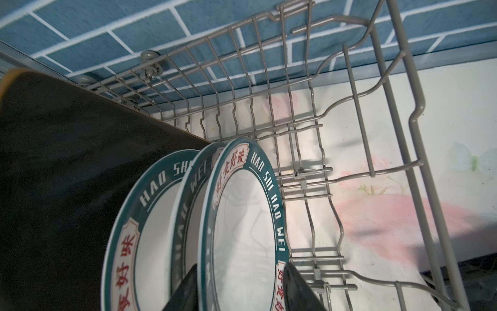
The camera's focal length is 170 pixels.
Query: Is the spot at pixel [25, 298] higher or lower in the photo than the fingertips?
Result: lower
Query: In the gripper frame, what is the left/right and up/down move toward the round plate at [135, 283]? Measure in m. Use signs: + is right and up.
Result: -0.070, -0.026
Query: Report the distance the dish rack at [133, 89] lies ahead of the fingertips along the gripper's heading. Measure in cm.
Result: 26.0
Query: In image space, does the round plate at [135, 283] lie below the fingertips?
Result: yes
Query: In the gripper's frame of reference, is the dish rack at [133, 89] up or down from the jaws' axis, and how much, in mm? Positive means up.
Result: 64
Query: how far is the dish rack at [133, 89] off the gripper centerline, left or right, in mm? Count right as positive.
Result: -187
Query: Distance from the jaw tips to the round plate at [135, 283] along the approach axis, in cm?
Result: 0.6
